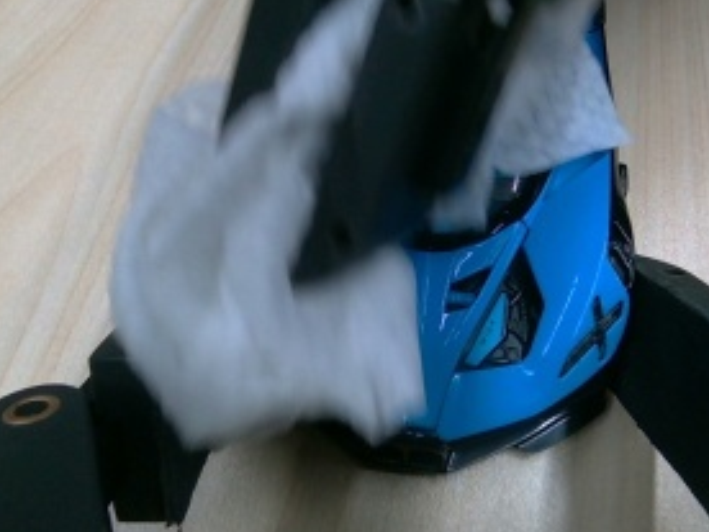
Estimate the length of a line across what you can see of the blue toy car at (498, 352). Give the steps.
Actual size ≈ 4.9 cm
Edges: (464, 465), (556, 168)
Size in pixels = √((556 - 464)² + (465 - 168)²) = 311 px
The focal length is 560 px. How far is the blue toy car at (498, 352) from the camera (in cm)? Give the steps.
Distance from the camera = focal length · actual size / size in pixels = 560 · 4.9 / 311 = 8.8 cm
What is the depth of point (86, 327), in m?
0.114
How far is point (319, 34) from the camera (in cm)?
6.7
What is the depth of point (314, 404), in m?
0.071
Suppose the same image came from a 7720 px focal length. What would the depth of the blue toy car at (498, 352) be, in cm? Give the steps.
Distance from the camera = focal length · actual size / size in pixels = 7720 · 4.9 / 311 = 121.6 cm
